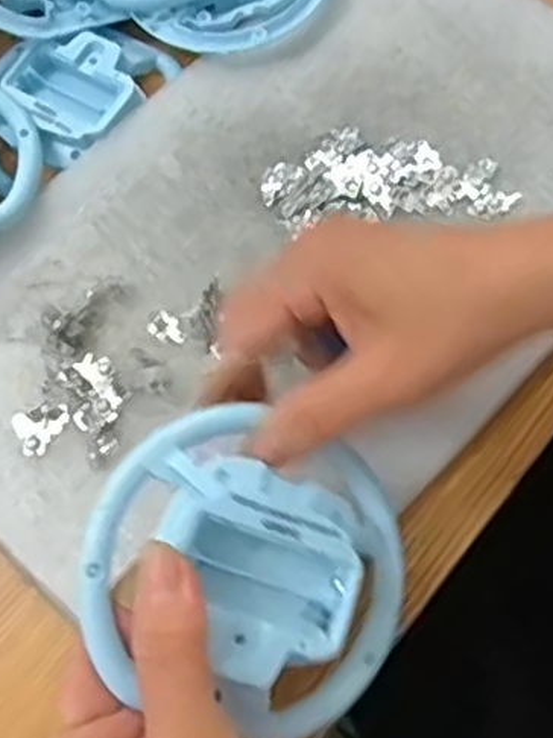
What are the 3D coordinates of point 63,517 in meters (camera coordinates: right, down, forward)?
(-0.082, 0.056, 0.358)

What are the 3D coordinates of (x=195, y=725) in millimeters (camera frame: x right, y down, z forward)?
(-21, 94, 248)

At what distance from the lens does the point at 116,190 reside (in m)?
0.397

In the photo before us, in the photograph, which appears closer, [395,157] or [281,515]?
[281,515]

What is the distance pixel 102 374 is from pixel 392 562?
0.469 feet

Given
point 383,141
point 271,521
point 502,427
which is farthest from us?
point 383,141

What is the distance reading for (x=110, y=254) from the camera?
0.391 metres

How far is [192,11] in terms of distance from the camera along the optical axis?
1.391 feet

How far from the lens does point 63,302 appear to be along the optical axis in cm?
38.8

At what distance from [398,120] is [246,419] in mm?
168

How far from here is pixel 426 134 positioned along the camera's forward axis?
0.389 meters

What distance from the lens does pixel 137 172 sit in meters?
0.399

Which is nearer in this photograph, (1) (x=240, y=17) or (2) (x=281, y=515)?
(2) (x=281, y=515)

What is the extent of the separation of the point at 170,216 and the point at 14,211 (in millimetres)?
66

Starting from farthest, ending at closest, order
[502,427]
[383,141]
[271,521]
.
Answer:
[383,141]
[502,427]
[271,521]

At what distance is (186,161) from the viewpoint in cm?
40.0

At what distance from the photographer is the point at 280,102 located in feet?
1.325

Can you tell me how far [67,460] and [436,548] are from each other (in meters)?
0.148

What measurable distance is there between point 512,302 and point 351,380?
0.181ft

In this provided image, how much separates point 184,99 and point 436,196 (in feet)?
0.411

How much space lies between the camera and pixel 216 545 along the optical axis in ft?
0.931

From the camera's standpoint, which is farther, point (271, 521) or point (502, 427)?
point (502, 427)

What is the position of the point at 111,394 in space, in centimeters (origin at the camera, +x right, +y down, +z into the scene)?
(-6.6, 1.0, 37.1)
